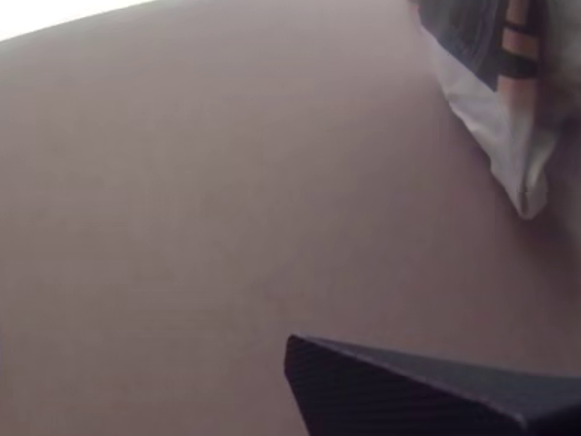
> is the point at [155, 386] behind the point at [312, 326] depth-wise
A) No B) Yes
A
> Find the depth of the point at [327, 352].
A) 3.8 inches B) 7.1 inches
A
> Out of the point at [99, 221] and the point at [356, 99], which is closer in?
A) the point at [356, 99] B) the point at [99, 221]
B
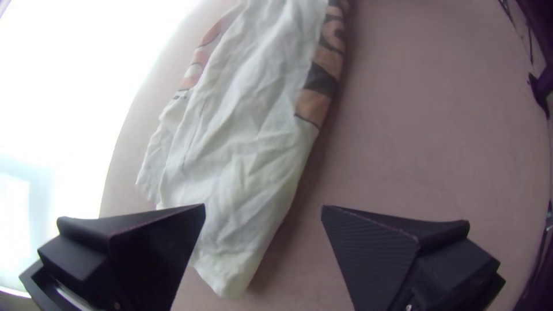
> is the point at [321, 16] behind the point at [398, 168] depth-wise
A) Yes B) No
A
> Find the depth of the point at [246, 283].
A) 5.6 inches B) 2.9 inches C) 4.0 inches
A
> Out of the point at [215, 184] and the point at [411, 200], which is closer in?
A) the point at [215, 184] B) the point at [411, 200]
B
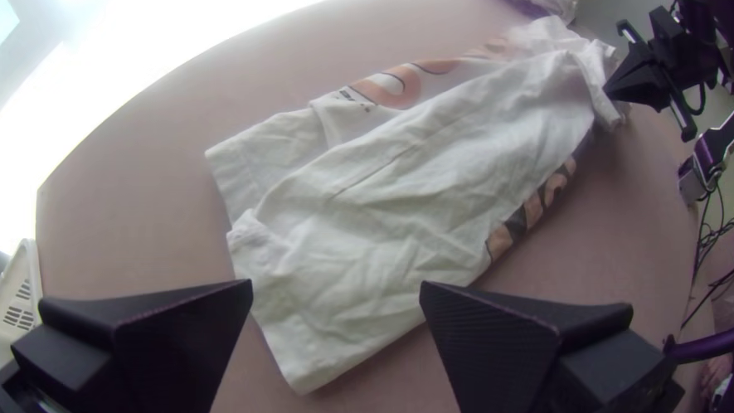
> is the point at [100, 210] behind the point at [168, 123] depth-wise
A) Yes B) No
B
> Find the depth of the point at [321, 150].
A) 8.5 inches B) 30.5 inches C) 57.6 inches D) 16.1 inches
A
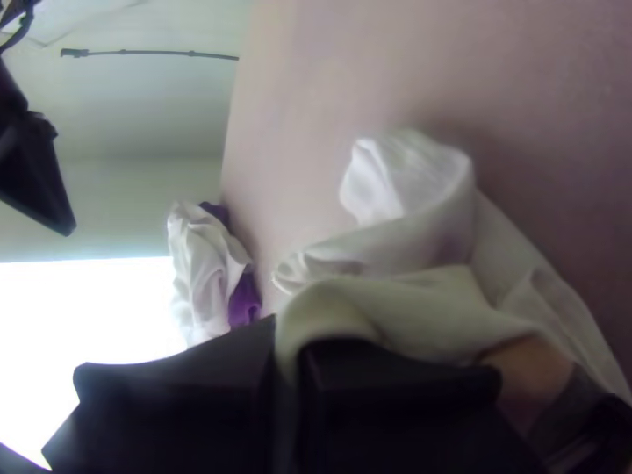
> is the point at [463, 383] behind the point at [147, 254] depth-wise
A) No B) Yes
A
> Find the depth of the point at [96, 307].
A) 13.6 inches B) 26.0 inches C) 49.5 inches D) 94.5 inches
B
